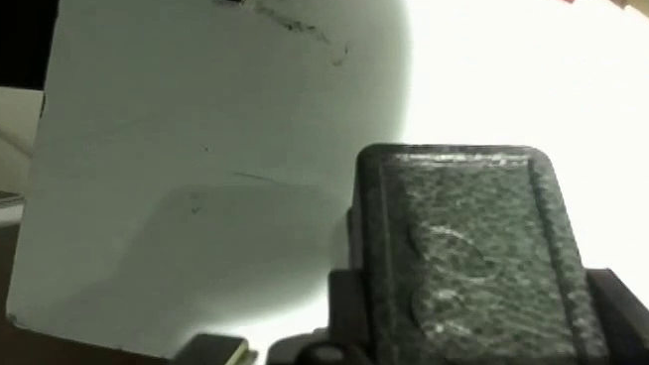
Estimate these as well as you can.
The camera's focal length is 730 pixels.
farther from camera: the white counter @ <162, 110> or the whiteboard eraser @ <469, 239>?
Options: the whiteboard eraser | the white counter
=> the white counter
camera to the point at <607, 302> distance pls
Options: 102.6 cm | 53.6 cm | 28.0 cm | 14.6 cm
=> 14.6 cm
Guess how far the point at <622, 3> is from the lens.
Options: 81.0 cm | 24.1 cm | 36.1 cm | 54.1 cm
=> 24.1 cm
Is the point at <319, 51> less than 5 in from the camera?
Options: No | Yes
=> No
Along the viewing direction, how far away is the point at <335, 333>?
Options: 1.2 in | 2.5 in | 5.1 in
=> 5.1 in
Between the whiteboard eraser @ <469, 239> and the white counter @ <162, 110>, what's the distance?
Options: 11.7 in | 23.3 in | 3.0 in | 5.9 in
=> 5.9 in
